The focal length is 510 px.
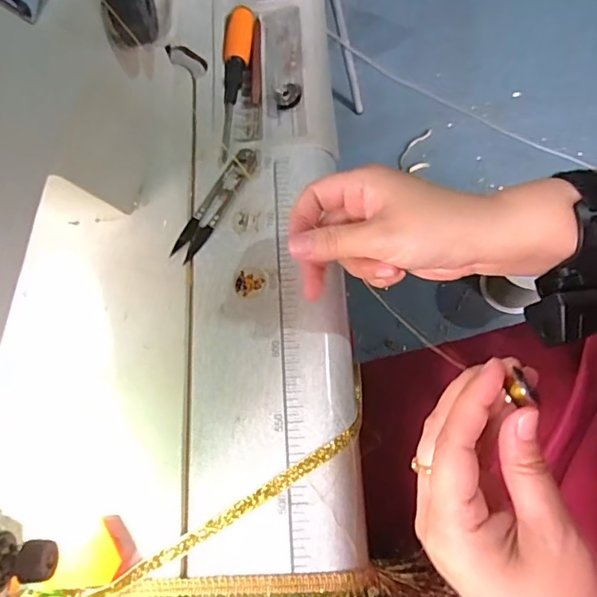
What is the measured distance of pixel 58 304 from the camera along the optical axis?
38.8 centimetres

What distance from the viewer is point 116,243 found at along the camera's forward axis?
1.295 feet

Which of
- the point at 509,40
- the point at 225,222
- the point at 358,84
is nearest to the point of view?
the point at 225,222

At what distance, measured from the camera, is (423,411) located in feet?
1.573

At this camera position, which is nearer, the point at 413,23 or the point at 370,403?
the point at 370,403

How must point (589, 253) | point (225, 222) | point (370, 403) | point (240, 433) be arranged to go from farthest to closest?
point (370, 403), point (225, 222), point (240, 433), point (589, 253)

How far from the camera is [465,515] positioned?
0.699 ft

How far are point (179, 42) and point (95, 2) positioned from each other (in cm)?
14.5

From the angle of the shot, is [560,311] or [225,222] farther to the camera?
[225,222]

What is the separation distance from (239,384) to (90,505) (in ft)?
0.404

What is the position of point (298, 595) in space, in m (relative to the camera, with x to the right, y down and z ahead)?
(0.000, 0.176, 0.302)

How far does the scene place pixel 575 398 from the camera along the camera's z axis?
16.08 inches

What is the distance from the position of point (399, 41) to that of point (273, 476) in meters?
1.351

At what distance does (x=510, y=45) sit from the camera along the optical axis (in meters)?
1.329

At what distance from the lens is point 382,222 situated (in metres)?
0.291

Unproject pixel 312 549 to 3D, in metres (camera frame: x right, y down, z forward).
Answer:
(0.009, 0.154, 0.313)

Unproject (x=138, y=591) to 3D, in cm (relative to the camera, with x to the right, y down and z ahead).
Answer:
(-9.8, 18.0, 31.2)

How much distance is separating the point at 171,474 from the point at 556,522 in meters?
0.231

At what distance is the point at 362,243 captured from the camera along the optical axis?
0.953ft

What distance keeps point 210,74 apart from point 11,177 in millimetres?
206

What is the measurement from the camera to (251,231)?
0.388 metres

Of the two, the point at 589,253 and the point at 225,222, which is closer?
the point at 589,253

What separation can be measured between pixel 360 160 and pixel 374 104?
134 millimetres
